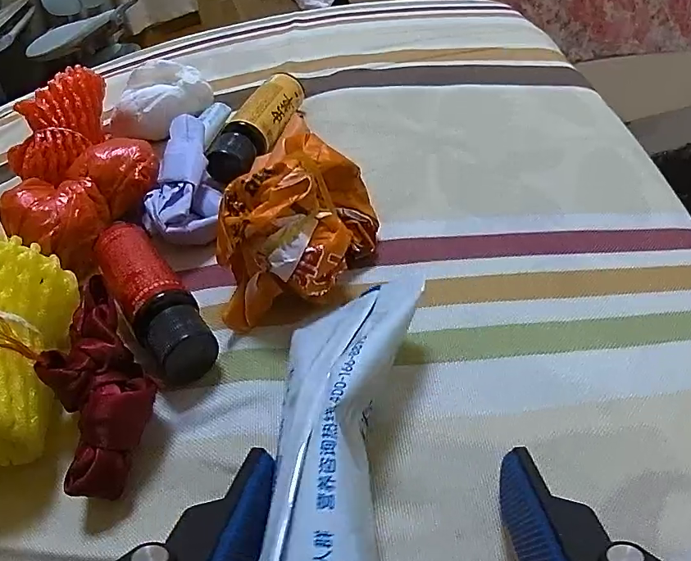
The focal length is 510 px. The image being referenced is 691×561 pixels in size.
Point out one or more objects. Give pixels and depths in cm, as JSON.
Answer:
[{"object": "white pouch", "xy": [336, 462], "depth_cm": 9.9}]

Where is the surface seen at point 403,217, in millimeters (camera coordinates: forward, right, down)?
(188, 22, -24)

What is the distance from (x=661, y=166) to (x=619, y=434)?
0.272 meters

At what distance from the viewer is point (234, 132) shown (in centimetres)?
21.7

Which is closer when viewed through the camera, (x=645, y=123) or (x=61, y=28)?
(x=645, y=123)

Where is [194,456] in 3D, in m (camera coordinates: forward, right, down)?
(0.132, -0.043, 0.048)

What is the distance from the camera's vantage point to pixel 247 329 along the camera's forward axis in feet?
0.522

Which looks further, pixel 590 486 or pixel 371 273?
pixel 371 273

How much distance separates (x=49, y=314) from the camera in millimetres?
146

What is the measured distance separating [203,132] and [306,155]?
0.085m

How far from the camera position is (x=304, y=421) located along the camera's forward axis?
0.349ft

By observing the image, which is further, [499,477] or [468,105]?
[468,105]

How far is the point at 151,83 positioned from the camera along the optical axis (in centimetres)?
24.8

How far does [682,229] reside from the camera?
17.2cm

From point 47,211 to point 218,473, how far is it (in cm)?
11.9

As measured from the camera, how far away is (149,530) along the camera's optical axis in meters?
0.118

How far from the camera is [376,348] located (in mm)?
121

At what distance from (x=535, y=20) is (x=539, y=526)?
0.788 m
